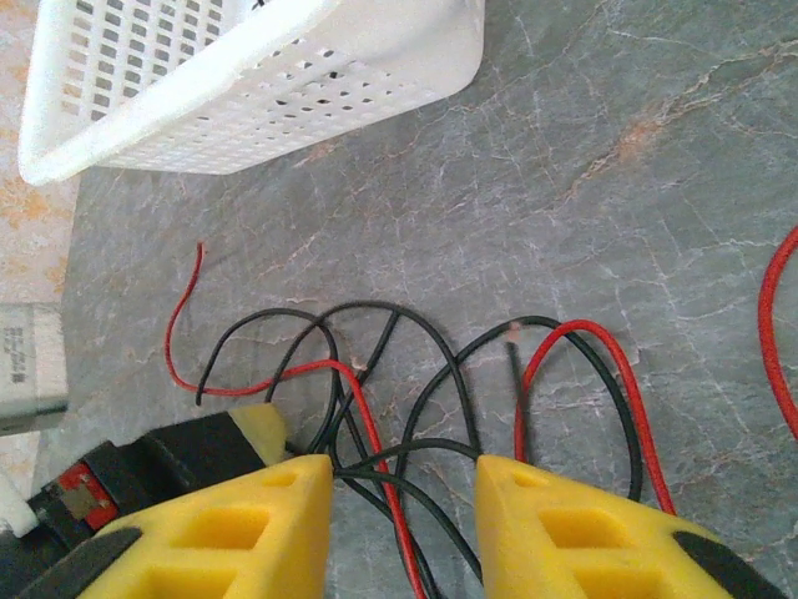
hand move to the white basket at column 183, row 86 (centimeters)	6.8 left / 6.5 up / 9.2 forward
